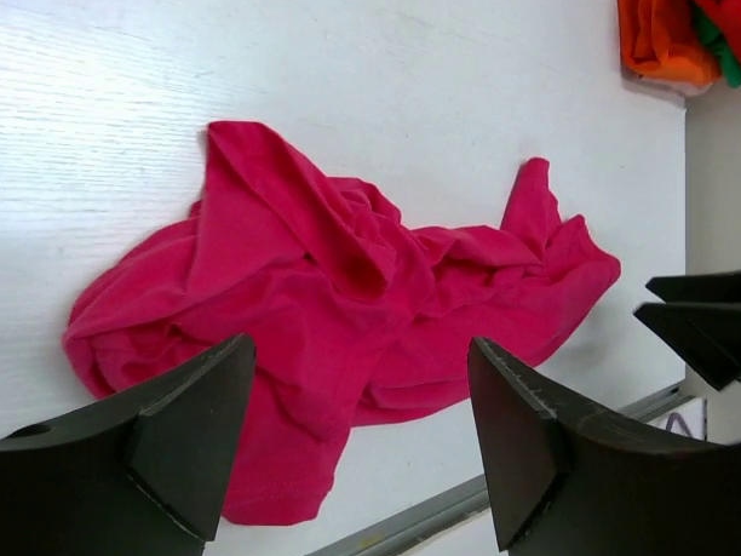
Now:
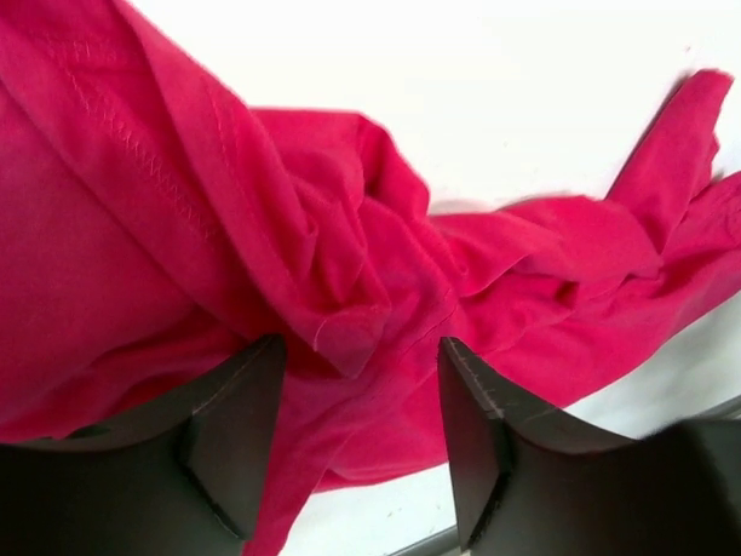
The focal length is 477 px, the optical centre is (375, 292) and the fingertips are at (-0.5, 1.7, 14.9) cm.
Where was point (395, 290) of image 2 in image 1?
[396, 250]
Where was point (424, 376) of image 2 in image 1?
[415, 312]
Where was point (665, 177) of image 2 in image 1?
[528, 216]
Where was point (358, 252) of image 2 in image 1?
[376, 228]
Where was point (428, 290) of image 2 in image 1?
[410, 255]
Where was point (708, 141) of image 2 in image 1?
[547, 195]
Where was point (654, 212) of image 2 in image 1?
[528, 235]
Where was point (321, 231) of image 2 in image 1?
[359, 215]
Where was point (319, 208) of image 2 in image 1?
[356, 207]
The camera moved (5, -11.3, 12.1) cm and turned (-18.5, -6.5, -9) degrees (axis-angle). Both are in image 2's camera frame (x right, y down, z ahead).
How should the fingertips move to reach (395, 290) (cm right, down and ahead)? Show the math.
In image 1: (396, 250)
Lens distortion: small
Without the rotation = (396, 250) rotated by (18.5, 6.5, 9) degrees = (475, 92)
Parallax in y = 92 - 290 = -198 px
Pixels from centre = 92 - 292 = -200 px
Depth = (focal length · move down - pixels from centre · move ahead) / parallax = (477 · (-11.3) - (-200) · 12.1) / (-198) = (-5390.1 - (-2420)) / (-198) = -2970.1 / (-198) = 15.0 cm
Right of the camera = (x - centre x) · depth / focal length = (395 - 375) · 15.0 / 477 = 0.6 cm
Down from the camera = (y - centre y) · depth / focal length = (290 - 292) · 15.0 / 477 = -0.1 cm
Offset = (right, down, depth) - fingertips = (0.6, -0.1, 15.0) - (-0.5, 1.7, 14.9) = (1.1, -1.8, 0.1) cm
Would closing now pinch that exact spot? maybe
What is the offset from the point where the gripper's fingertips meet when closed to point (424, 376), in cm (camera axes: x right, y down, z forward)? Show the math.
In image 1: (415, 312)
Lens distortion: small
Without the rotation = (415, 312) rotated by (18.5, 6.5, 9) degrees = (482, 165)
Parallax in y = 165 - 376 = -211 px
Pixels from centre = 165 - 292 = -127 px
Depth = (focal length · move down - pixels from centre · move ahead) / parallax = (477 · (-11.3) - (-127) · 12.1) / (-211) = (-5390.1 - (-1536.7)) / (-211) = -3853.4 / (-211) = 18.3 cm
Right of the camera = (x - centre x) · depth / focal length = (424 - 375) · 18.3 / 477 = 1.9 cm
Down from the camera = (y - centre y) · depth / focal length = (376 - 292) · 18.3 / 477 = 3.2 cm
Offset = (right, down, depth) - fingertips = (1.9, 3.2, 18.3) - (-0.5, 1.7, 14.9) = (2.4, 1.5, 3.4) cm
Would closing now pinch that exact spot? no
